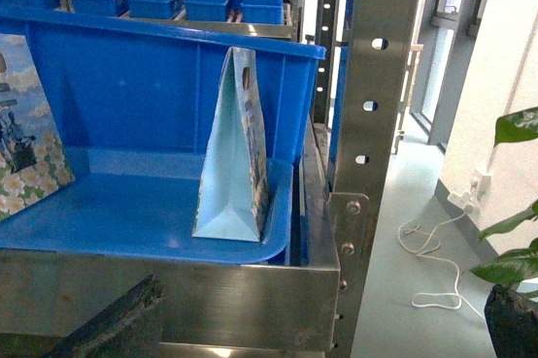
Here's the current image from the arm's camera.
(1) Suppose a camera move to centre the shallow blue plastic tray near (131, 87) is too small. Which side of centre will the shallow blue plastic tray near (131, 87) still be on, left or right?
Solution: Left
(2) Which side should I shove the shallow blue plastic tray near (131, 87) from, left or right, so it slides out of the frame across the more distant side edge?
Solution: Left
